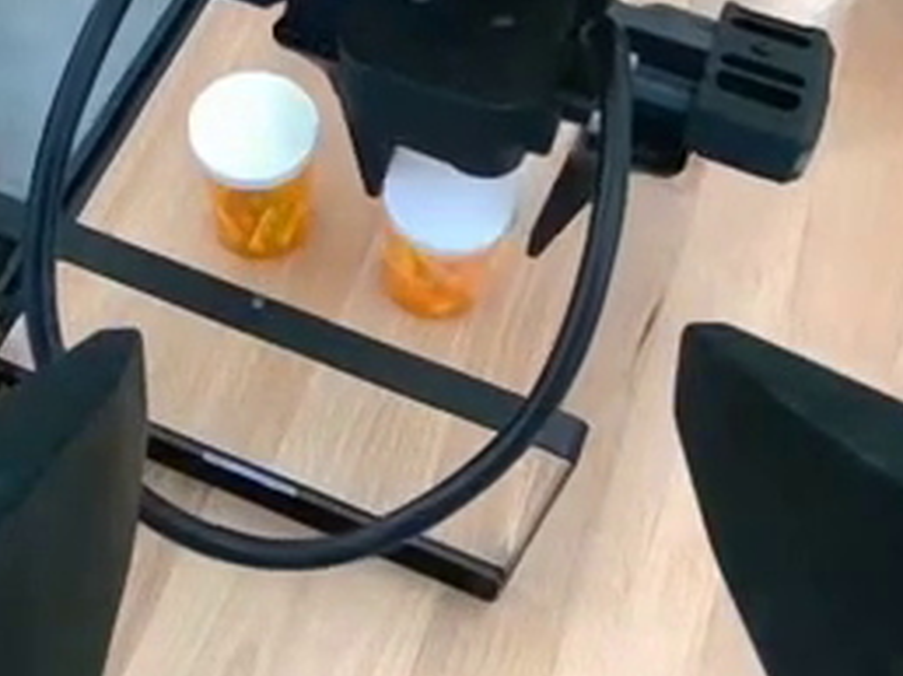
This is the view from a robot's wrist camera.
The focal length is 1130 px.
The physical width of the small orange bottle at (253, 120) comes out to 0.036 m.
